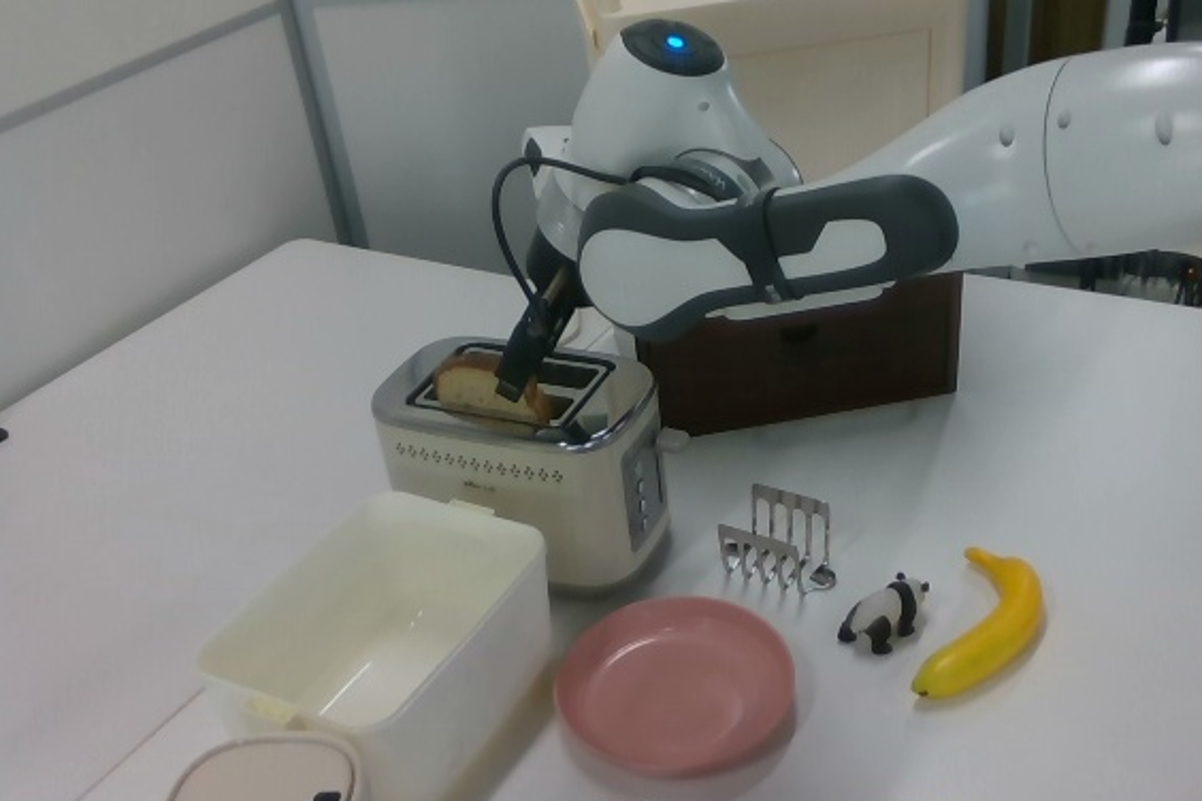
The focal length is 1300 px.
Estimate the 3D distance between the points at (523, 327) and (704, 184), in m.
0.227
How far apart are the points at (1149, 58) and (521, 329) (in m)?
0.500
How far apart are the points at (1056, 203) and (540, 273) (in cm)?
43.0
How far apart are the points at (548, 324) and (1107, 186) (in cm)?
47.4
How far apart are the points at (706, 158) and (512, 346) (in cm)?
23.8
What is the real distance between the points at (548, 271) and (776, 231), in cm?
28.2
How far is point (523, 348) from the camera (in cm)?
99.9
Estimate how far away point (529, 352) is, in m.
0.999
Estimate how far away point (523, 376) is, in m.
1.016
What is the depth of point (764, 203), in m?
0.750
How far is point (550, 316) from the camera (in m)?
1.013
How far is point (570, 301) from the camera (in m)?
0.996
